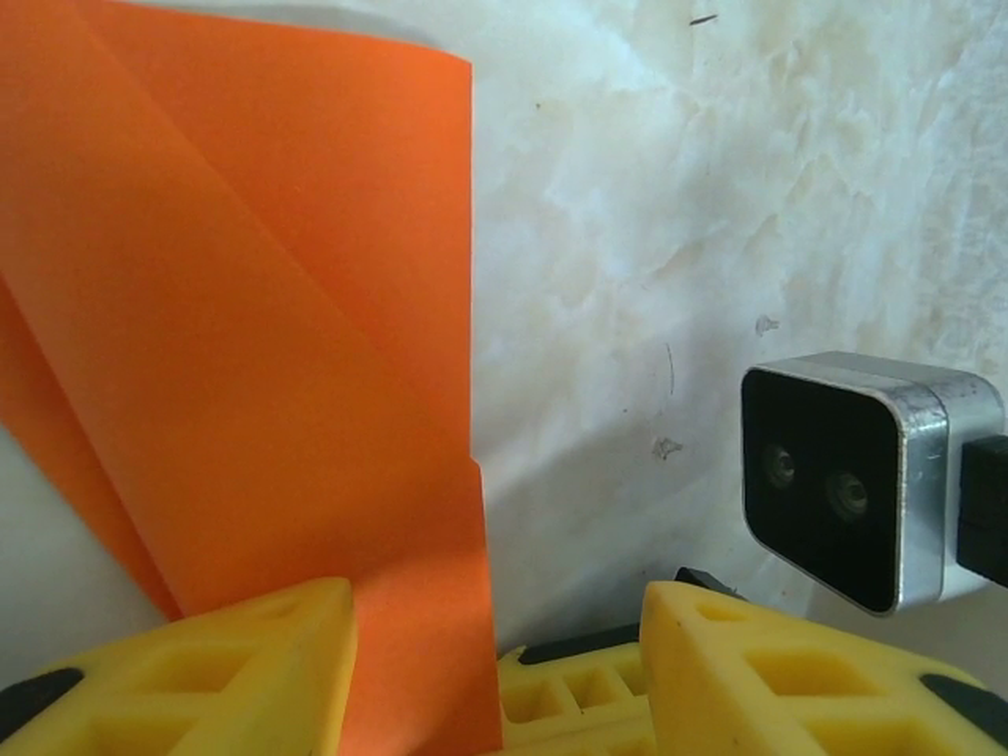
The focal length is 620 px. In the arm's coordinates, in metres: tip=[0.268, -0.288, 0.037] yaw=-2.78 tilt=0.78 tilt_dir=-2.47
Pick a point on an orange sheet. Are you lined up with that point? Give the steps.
Orange sheet: at (237, 197)
Spot straight below the gripper: (449, 578)
Error right in the image ≈ -0.026 m
Error up in the image ≈ 0.060 m
Image right, in the arm's axes = (cos(yaw), sin(yaw)) = (cos(-2.78), sin(-2.78)) = (-0.935, -0.354)
Image up, in the arm's axes = (-sin(yaw), cos(yaw)) = (0.354, -0.935)
Move = error right × image right + error up × image up = -0.026 × (-0.935, -0.354) + 0.060 × (0.354, -0.935) = (0.046, -0.047) m
New position = tip + move = (0.268, -0.288) + (0.046, -0.047) = (0.314, -0.335) m
Length of the move = √(0.046² + (-0.047)²) = 0.066 m
Lined up (within 0.02 m)? 0.066 ≥ 0.02, so no
